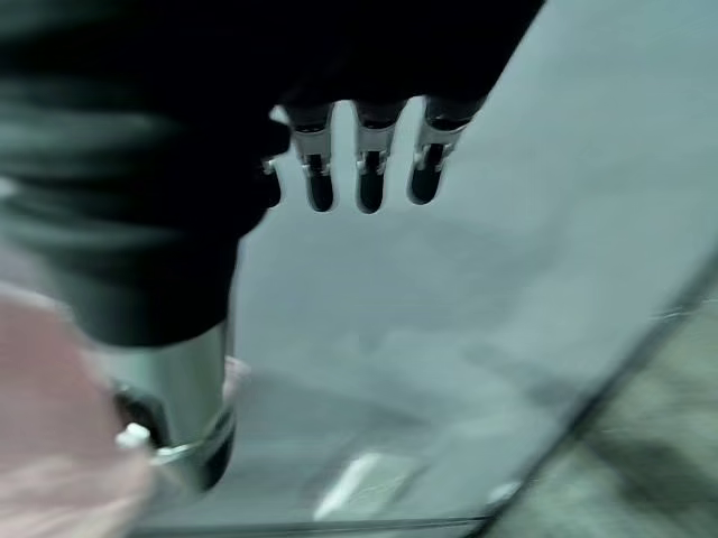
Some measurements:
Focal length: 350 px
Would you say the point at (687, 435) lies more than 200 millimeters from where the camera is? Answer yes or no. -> yes
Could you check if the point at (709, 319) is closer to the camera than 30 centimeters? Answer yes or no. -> no
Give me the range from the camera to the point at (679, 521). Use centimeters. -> 49.7
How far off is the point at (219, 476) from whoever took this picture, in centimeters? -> 9.9
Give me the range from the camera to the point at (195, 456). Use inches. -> 3.4
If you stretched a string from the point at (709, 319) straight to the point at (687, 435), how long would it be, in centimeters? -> 17.1
